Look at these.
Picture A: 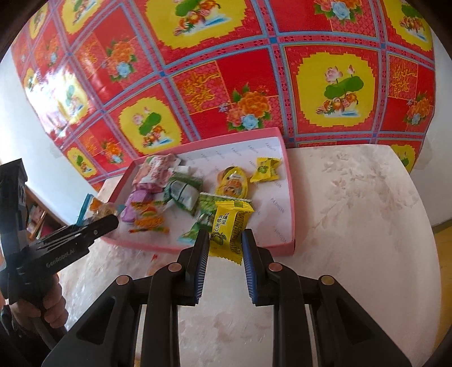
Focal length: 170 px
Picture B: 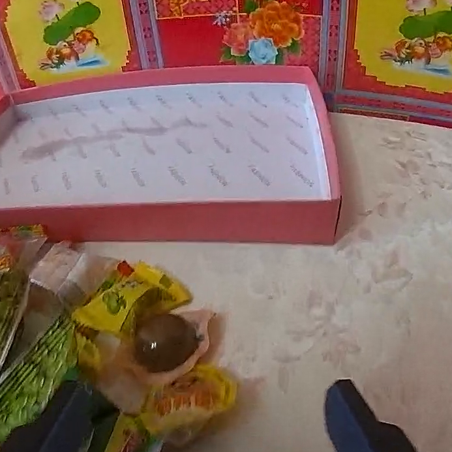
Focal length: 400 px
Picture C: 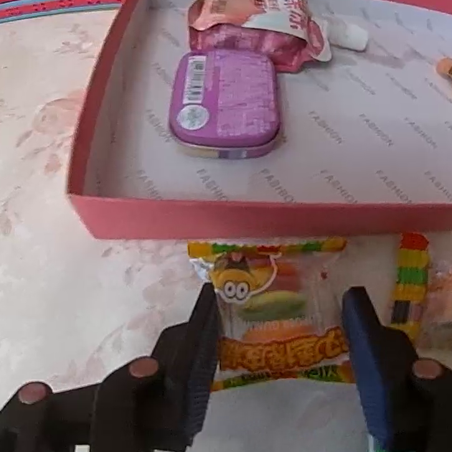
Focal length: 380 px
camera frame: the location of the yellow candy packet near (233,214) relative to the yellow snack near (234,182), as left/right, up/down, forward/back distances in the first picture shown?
0.005 m left, then 0.025 m down, then 0.081 m back

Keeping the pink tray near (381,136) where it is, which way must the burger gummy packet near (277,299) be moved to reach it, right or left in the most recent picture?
right

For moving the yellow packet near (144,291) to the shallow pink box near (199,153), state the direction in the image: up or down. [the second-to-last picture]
up

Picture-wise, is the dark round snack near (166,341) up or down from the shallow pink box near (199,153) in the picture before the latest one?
down

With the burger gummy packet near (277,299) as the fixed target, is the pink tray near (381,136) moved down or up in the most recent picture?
down

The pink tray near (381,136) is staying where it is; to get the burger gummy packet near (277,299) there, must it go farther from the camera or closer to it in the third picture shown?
farther

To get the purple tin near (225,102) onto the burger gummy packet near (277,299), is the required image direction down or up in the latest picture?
down

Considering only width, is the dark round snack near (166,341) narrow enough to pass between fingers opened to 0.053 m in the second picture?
yes

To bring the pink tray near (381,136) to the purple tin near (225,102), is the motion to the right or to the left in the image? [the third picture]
left

